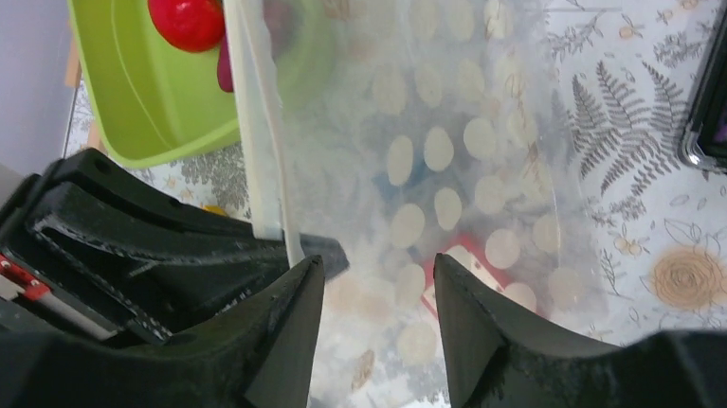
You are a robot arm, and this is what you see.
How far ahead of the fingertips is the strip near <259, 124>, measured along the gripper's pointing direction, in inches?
2.1 in.
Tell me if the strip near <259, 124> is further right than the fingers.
No.
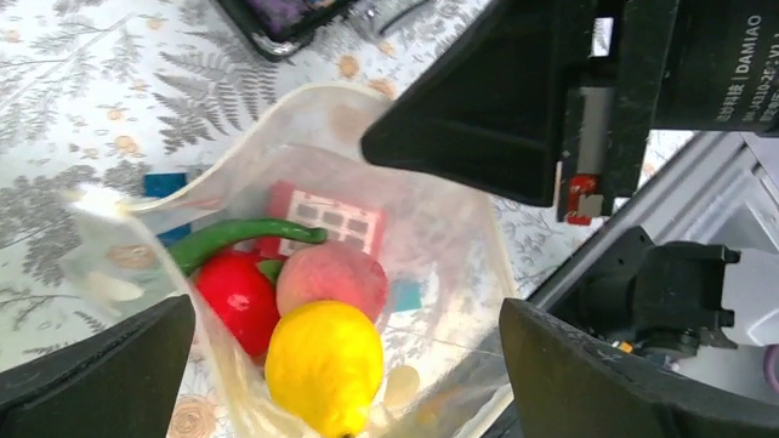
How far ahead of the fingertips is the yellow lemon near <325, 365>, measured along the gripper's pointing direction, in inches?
1.6 in.
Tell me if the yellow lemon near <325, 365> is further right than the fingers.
No.
